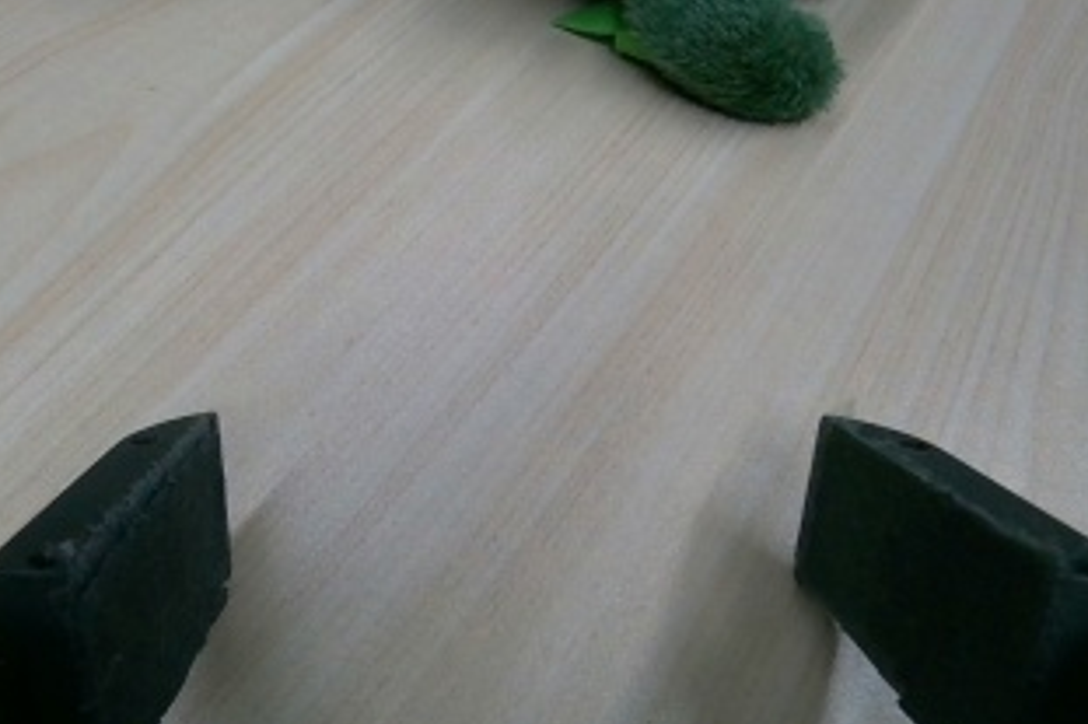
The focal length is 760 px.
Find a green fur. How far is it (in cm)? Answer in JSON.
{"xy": [739, 47], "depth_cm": 13.4}
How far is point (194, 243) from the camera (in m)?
0.132
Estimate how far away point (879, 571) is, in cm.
7.7
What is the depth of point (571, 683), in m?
0.098
